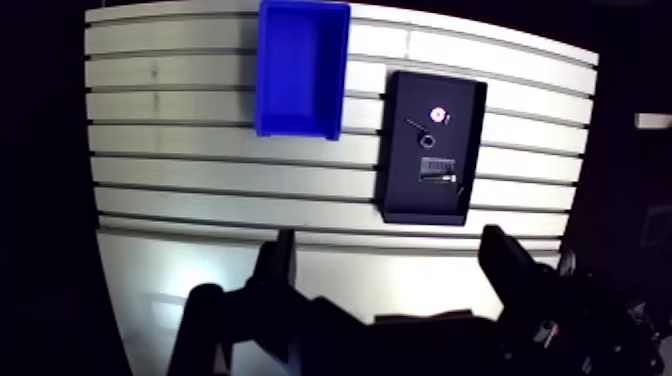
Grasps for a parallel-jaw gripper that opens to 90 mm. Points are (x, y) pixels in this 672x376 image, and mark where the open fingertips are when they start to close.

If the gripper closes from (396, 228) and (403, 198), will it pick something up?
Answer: Yes

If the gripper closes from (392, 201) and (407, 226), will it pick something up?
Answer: No

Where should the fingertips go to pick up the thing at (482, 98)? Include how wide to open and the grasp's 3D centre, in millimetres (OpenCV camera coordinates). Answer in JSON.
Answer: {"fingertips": [[453, 146], [487, 140]], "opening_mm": 54, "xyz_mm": [213, -69, 515]}

